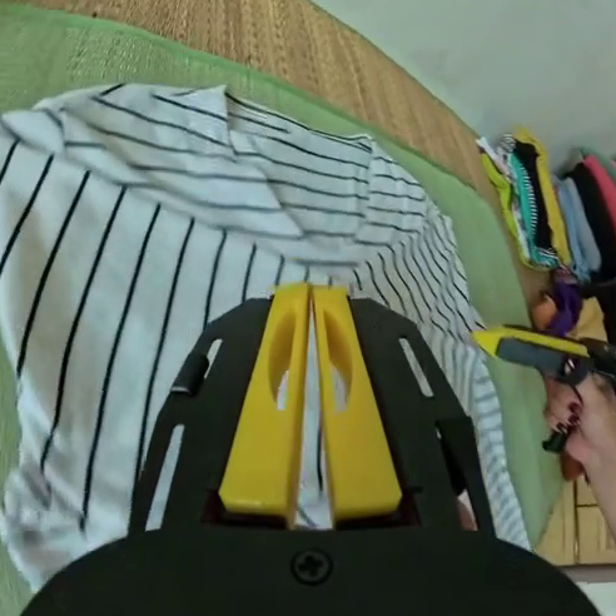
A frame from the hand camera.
Measured from the camera, the spot at 115,284 is 8.6 in away.
Measured from the camera, the spot at 457,351 is 18.4 in away.
Measured from the camera, the spot at 505,217 is 37.2 in away.
Measured from the camera, the spot at 179,306 is 9.6 in away.
Measured from the camera, the spot at 481,160 is 37.4 in away.
Measured from the camera, the spot at 61,542 is 5.9 in away.
Measured point to point, the spot at 115,284 and the spot at 179,306 are 1.9 in apart.
